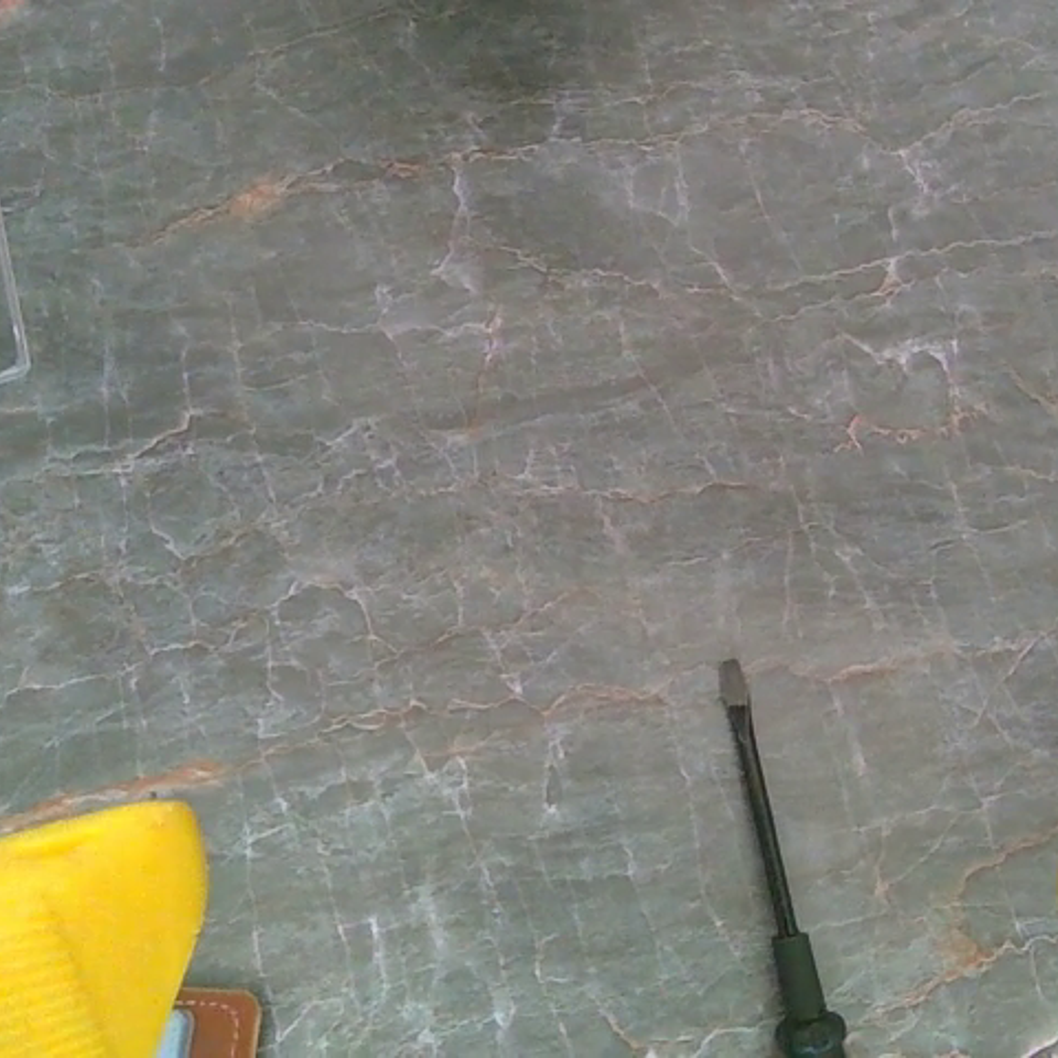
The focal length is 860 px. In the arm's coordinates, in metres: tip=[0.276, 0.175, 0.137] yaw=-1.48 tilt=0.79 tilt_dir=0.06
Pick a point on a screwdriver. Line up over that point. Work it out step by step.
Screwdriver: at (823, 1023)
Spot straight below the gripper: (619, 832)
Offset right in the image ≈ 0.046 m
Offset up in the image ≈ -0.040 m
Image right, in the arm's axes = (cos(yaw), sin(yaw)) = (cos(-1.48), sin(-1.48)) = (0.091, -0.996)
Image up, in the arm's axes = (-sin(yaw), cos(yaw)) = (0.996, 0.091)
Move = offset right × image right + offset up × image up = 0.046 × (0.091, -0.996) + (-0.040) × (0.996, 0.091) = (-0.036, -0.049) m
Goal = tip + move = (0.276, 0.175) + (-0.036, -0.049) = (0.240, 0.126) m
Distance to move = √((-0.036)² + (-0.049)²) = 0.061 m
Lined up to begin with (within 0.02 m)? 0.061 ≥ 0.02, so no
